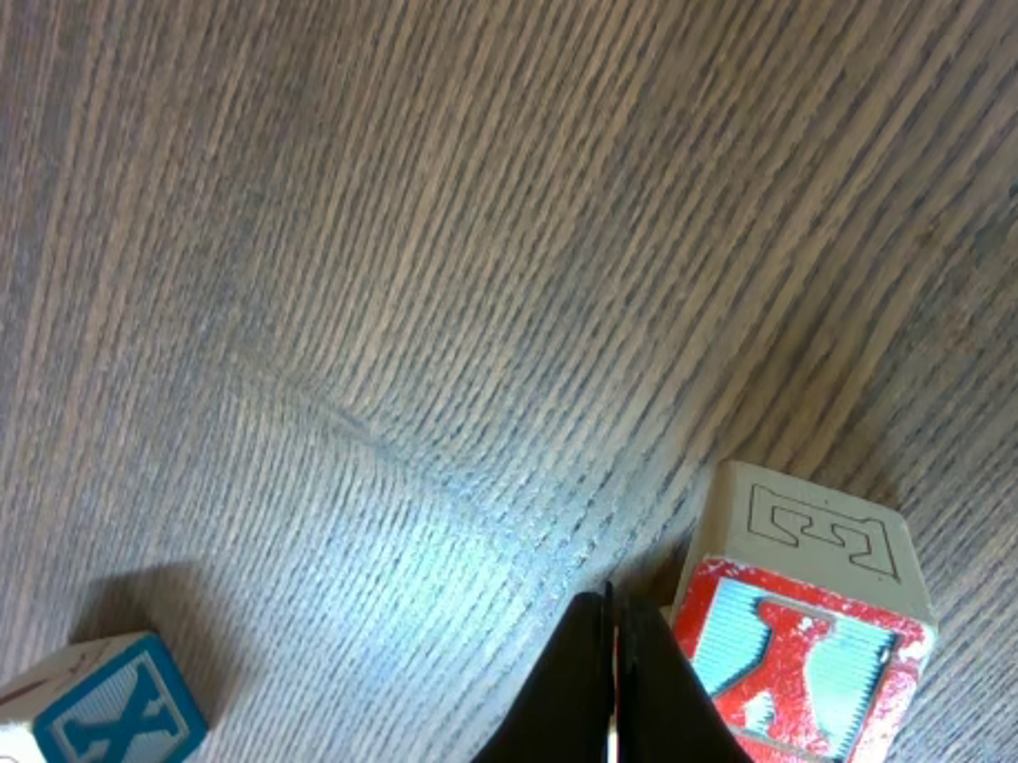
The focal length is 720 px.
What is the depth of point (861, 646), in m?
0.087
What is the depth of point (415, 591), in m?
0.139
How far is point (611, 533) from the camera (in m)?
0.126
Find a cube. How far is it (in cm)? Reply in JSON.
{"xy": [806, 628], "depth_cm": 8.9}
